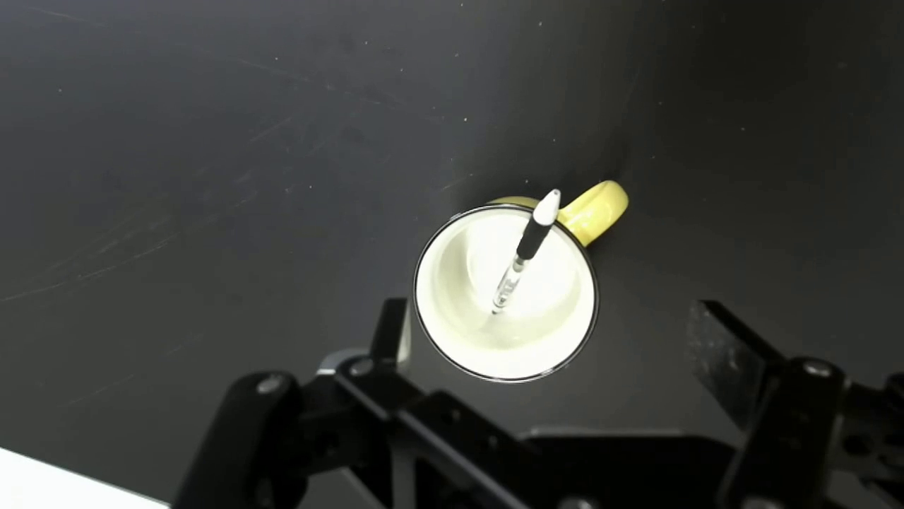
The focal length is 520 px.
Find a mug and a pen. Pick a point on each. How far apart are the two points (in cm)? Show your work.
Mug: at (513, 345), depth ≈ 29.7 cm
Pen: at (544, 214), depth ≈ 23.4 cm
Difference in the image plane ≈ 7.0 cm
Depth difference = 29.7 − 23.4 = 6.3 cm
Straight-line distance = √(difference in the image plane² + depth difference²) = √(7.0² + 6.3²) = 9.4 cm
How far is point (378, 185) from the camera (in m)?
0.36
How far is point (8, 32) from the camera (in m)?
0.39
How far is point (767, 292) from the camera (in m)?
0.32
